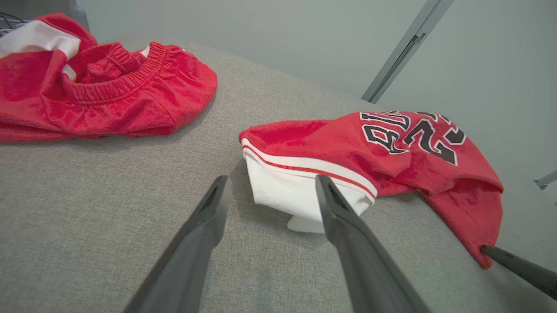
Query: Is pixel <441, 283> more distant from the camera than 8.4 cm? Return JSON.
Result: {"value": true}
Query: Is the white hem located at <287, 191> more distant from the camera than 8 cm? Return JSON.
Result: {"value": true}
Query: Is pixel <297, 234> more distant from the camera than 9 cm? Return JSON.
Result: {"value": true}
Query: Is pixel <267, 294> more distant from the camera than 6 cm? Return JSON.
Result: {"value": true}
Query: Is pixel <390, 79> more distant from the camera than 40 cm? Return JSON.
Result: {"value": true}
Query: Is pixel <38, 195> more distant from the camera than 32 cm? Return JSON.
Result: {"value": false}
